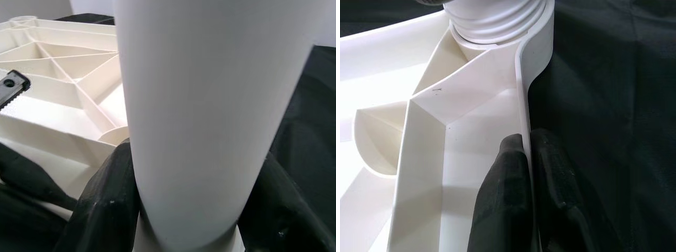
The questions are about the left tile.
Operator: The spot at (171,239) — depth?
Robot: approximately 6.1 cm
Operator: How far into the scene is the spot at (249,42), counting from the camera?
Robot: approximately 4.5 cm
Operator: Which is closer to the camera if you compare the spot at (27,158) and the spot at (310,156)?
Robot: the spot at (27,158)
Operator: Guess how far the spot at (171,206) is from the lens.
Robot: approximately 5.6 cm
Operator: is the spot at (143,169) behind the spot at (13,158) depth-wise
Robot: no
